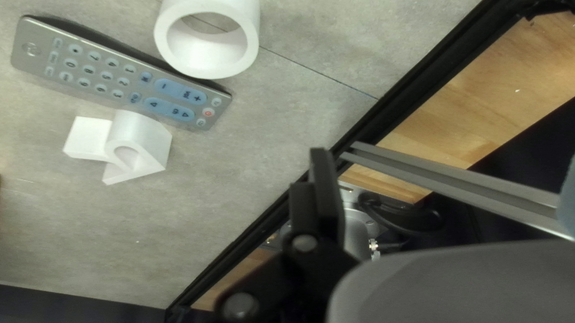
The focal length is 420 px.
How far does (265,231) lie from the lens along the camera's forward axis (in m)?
0.52

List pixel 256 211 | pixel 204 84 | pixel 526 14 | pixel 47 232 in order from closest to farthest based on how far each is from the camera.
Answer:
pixel 526 14 → pixel 204 84 → pixel 256 211 → pixel 47 232

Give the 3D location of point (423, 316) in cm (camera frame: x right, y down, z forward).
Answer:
(2.4, 2.7, 7.3)

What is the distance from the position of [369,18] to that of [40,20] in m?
0.22

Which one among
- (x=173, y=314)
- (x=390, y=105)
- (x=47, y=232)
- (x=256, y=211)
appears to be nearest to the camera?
(x=390, y=105)

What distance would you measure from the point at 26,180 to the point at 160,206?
14.1 cm

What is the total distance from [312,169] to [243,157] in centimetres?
30.1

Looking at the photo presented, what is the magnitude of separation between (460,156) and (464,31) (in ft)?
0.55

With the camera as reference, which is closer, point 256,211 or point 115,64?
point 115,64

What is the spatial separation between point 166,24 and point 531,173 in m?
0.34

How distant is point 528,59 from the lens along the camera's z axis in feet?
1.11

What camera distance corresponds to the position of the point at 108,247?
1.931 ft

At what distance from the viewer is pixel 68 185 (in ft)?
1.53

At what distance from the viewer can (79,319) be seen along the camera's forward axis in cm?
81.9

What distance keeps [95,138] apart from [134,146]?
1.79 inches

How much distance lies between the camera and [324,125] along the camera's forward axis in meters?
0.40

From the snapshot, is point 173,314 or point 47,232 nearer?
point 47,232

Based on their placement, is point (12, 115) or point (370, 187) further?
point (370, 187)

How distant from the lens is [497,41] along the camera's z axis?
325 millimetres

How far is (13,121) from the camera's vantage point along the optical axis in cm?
38.5

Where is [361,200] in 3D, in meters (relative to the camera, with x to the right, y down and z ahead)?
(0.085, 0.045, 0.488)

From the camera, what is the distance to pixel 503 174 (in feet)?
1.37

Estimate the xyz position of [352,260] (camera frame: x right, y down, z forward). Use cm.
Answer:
(1.6, 2.4, 10.4)
